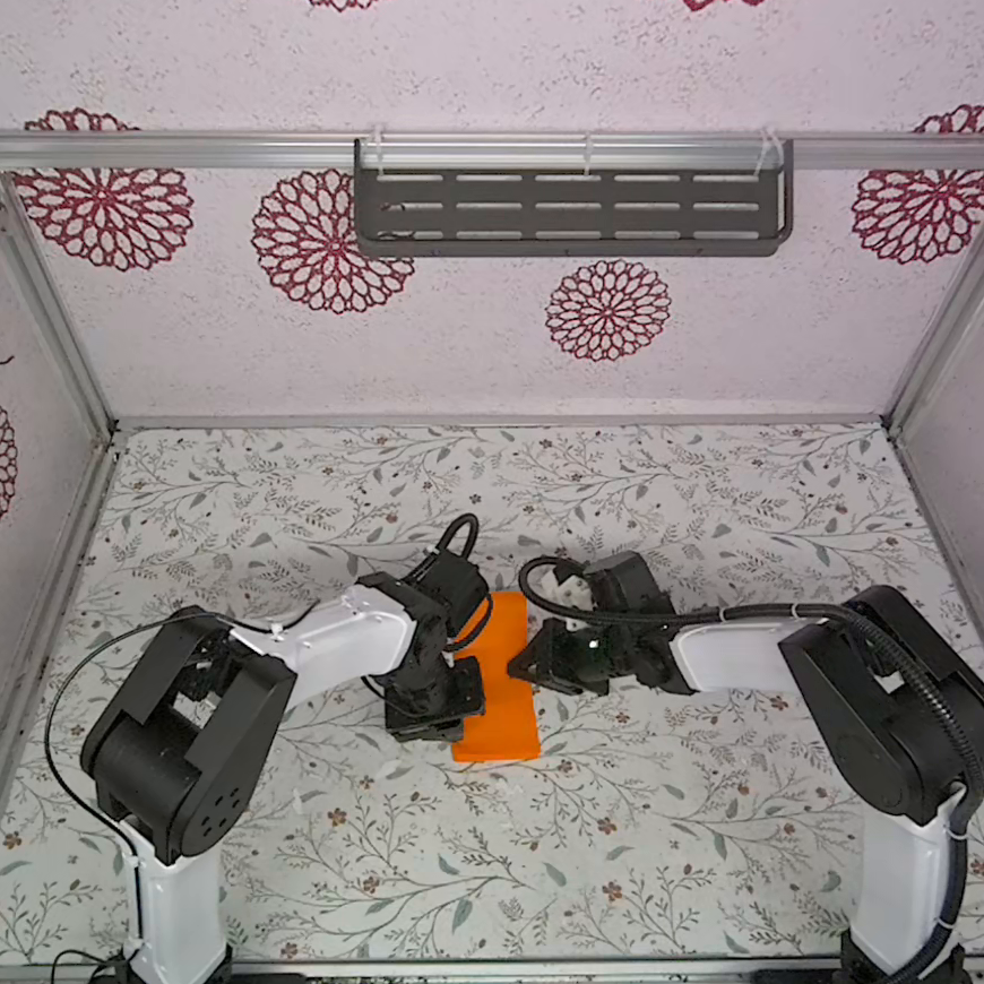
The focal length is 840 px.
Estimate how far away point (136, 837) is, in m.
0.534
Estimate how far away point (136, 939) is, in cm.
61.2
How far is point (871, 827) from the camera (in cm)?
58.8
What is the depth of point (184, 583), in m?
1.063
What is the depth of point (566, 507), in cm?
114.5
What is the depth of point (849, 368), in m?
1.233
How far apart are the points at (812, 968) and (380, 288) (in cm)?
90.1
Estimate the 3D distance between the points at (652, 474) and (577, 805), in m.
0.488
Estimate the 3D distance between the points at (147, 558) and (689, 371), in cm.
79.8
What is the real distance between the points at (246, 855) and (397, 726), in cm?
20.0
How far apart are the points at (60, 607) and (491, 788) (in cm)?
58.6
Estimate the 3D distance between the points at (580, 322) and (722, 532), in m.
0.345
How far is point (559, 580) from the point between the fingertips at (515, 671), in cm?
12.2
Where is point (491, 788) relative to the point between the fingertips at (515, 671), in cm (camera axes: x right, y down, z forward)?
-3.0, 10.7, -8.9
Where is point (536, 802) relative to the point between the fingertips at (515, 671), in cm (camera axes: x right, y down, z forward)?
1.7, 11.8, -9.8
